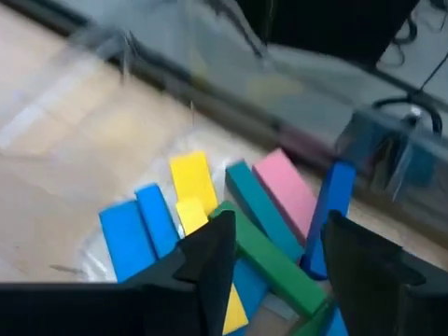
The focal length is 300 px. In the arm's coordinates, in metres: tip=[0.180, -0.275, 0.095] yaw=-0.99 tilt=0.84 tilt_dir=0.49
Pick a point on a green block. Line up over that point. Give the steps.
Green block: pixel (292, 285)
Going straight down, the gripper lands at: (260, 260)
Gap right in the image ~ 0.019 m
Gap up in the image ~ -0.013 m
Image right, in the arm's axes = (cos(yaw), sin(yaw)) = (cos(-0.99), sin(-0.99)) = (0.549, -0.836)
Image up, in the arm's axes = (-sin(yaw), cos(yaw)) = (0.836, 0.549)
Move = gap right * image right + gap up * image up = 0.019 * (0.549, -0.836) + (-0.013) * (0.836, 0.549) = (0.000, -0.023) m
New position = tip + move = (0.180, -0.275) + (0.000, -0.023) = (0.180, -0.298) m
Length of the move = sqrt(0.000**2 + (-0.023)**2) = 0.023 m
Already lined up (within 0.02 m)? 0.023 >= 0.02, so no
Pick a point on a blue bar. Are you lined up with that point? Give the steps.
Blue bar: pixel (122, 224)
Going straight down, the gripper lands at: (260, 260)
Gap right in the image ~ -0.083 m
Gap up in the image ~ 0.021 m
Image right, in the arm's axes = (cos(yaw), sin(yaw)) = (cos(-0.99), sin(-0.99)) = (0.549, -0.836)
Image up, in the arm's axes = (-sin(yaw), cos(yaw)) = (0.836, 0.549)
Move = gap right * image right + gap up * image up = -0.083 * (0.549, -0.836) + 0.021 * (0.836, 0.549) = (-0.028, 0.081) m
New position = tip + move = (0.180, -0.275) + (-0.028, 0.081) = (0.152, -0.194) m
Length of the move = sqrt((-0.028)**2 + 0.081**2) = 0.086 m
Lined up (within 0.02 m)? 0.086 >= 0.02, so no
